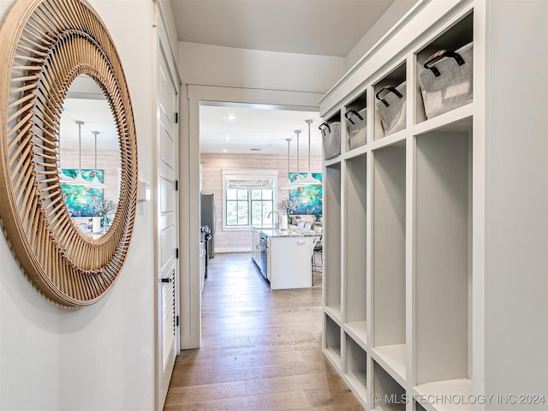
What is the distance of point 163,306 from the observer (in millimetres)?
1981

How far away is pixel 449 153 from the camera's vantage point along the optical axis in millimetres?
1484

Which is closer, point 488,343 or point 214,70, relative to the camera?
point 488,343

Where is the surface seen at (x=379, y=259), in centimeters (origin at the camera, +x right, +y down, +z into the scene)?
(65, 33, 185)

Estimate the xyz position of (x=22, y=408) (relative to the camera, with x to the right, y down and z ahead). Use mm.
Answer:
(-462, 372, 547)

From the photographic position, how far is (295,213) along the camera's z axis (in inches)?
347

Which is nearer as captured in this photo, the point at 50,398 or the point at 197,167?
the point at 50,398

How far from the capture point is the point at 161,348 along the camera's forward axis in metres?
1.82

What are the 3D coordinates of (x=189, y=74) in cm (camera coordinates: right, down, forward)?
(-77, -120, 272)

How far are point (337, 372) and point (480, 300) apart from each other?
160 centimetres

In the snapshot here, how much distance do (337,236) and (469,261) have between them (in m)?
1.17

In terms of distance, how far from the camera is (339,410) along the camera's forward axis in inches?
75.7

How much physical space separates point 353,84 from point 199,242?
1.88 meters

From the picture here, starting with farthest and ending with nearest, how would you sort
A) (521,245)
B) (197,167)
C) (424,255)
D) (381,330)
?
(197,167), (381,330), (424,255), (521,245)

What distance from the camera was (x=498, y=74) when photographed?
103 centimetres

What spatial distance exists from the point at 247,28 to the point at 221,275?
14.0 ft

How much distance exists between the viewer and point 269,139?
21.3ft

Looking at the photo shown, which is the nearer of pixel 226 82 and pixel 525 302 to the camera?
pixel 525 302

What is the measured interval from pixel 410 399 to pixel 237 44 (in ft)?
9.60

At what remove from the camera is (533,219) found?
101 cm

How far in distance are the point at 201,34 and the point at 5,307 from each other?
2.67 m

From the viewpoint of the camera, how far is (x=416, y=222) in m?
1.45

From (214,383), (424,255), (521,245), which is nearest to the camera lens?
(521,245)
